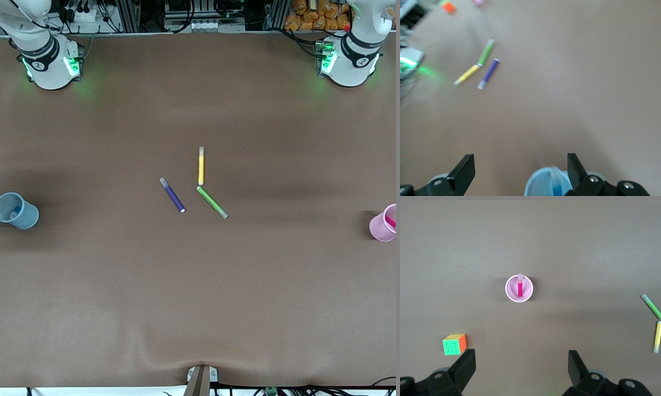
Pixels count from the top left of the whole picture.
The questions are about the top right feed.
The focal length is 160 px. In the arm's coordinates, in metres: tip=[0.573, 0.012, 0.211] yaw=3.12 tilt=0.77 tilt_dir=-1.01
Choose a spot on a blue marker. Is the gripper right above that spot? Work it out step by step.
Blue marker: pixel (556, 184)
Spot straight below the gripper: (573, 170)
Gap right in the picture ≈ -0.013 m
Gap up in the picture ≈ -0.027 m
Picture right, in the arm's axes = (cos(yaw), sin(yaw)) = (cos(3.12), sin(3.12)) = (-1.000, 0.022)
Picture up, in the arm's axes = (-sin(yaw), cos(yaw)) = (-0.022, -1.000)
Move = gap right × picture right + gap up × picture up = -0.013 × (-1.000, 0.022) + (-0.027) × (-0.022, -1.000) = (0.014, 0.027) m
Target = tip + move = (0.573, 0.012) + (0.014, 0.027) = (0.587, 0.039) m
Length of the move = √(0.014² + 0.027²) = 0.030 m
Lined up (within 0.02 m)? 0.030 ≥ 0.02, so no
